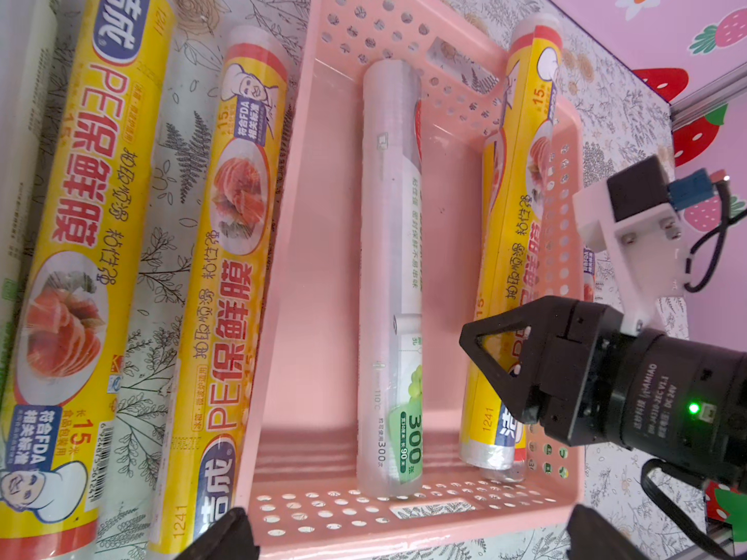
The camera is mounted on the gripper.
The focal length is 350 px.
Question: To move the view from the salmon-picture yellow roll at (x=73, y=279) over to the matching yellow roll at (x=233, y=270), should the camera pan left or right?
Answer: right

Question: On which side should I place a label so it stays clear of the salmon-picture yellow roll at (x=73, y=279), right or left?
Answer: right

Question: Sweeping left in the camera image, does the gripper travel away from or toward the matching yellow roll at (x=233, y=270)?
Answer: toward

